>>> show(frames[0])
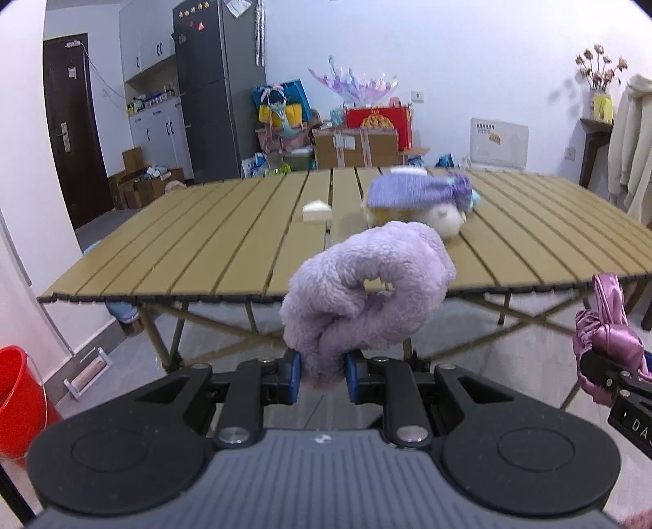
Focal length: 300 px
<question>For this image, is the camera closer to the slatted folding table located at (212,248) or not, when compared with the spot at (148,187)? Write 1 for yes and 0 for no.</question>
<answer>1</answer>
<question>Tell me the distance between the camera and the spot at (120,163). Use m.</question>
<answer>approximately 2.74 metres</answer>
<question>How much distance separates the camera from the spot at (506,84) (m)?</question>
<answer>approximately 1.55 metres</answer>
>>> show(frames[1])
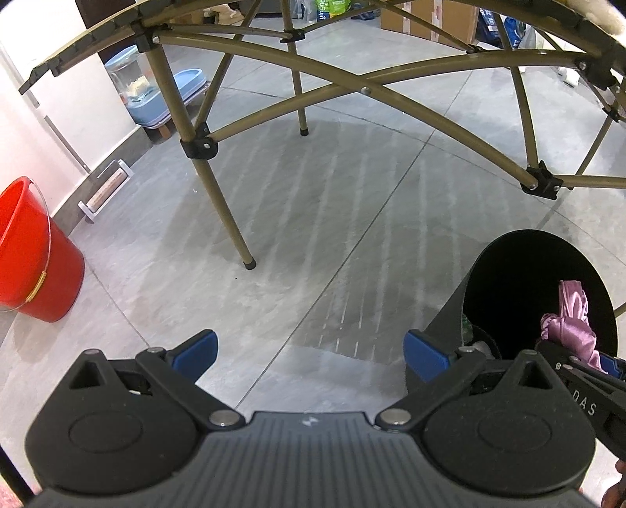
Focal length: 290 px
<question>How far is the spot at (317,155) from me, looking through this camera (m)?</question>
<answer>approximately 0.72 metres</answer>
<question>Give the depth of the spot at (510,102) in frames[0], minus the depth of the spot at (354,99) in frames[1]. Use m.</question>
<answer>0.75 metres</answer>
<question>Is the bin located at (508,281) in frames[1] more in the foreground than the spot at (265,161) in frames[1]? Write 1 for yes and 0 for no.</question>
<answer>1</answer>
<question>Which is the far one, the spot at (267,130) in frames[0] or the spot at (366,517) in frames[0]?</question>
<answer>the spot at (267,130) in frames[0]</answer>
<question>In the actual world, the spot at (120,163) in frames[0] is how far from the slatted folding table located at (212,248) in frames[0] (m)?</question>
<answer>approximately 3.41 metres</answer>
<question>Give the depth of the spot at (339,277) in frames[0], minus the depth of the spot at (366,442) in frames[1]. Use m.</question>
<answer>0.07 metres</answer>
